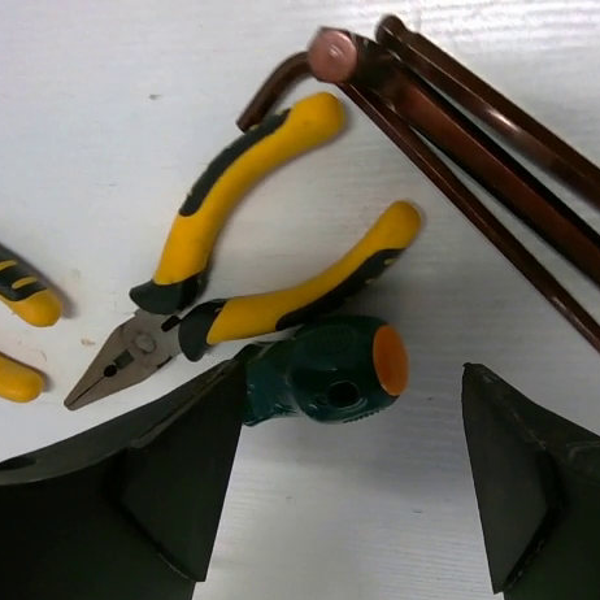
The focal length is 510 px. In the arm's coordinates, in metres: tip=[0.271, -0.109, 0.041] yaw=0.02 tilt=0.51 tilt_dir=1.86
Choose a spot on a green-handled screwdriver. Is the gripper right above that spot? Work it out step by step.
Green-handled screwdriver: pixel (320, 374)
Spot straight below the gripper: (351, 373)
Offset right in the image ≈ -0.008 m
Offset up in the image ≈ 0.001 m
Image right, in the arm's axes = (cos(yaw), sin(yaw)) = (cos(0.02), sin(0.02)) = (1.000, 0.020)
Image up, in the arm's axes = (-sin(yaw), cos(yaw)) = (-0.020, 1.000)
Move = offset right · image right + offset up · image up = -0.008 · (1.000, 0.020) + 0.001 · (-0.020, 1.000) = (-0.008, 0.001) m
Goal = tip + move = (0.271, -0.109) + (-0.008, 0.001) = (0.263, -0.108) m
Distance to move = √((-0.008)² + 0.001²) = 0.008 m
Lined up (within 0.02 m)? 0.008 < 0.02, so yes
